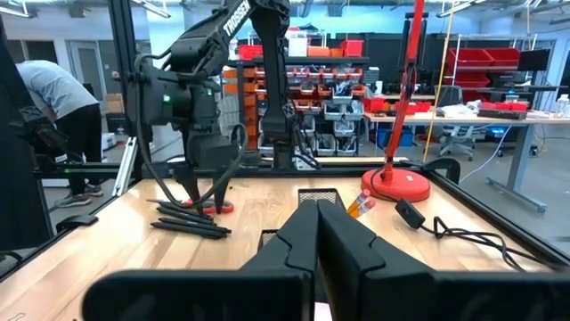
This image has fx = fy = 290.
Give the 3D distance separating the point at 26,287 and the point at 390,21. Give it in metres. 5.079 metres.
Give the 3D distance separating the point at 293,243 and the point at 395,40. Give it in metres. 4.137 metres.
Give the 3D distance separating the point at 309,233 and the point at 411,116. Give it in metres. 2.411 metres.
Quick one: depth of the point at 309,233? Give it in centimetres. 7.5 centimetres.
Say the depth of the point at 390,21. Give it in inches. 174.4 inches.
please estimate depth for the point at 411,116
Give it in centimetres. 224.6 centimetres.
